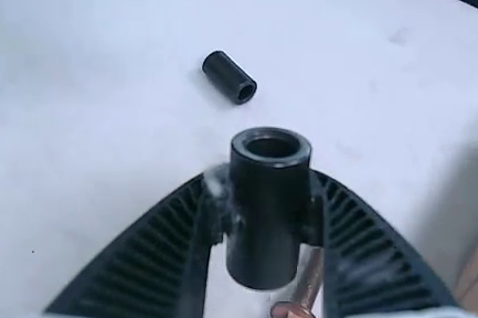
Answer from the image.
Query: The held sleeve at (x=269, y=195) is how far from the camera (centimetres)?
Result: Approximately 11.6cm
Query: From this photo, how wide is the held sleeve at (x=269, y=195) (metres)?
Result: Approximately 0.019m
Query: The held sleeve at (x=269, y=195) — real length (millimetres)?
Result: Approximately 41mm
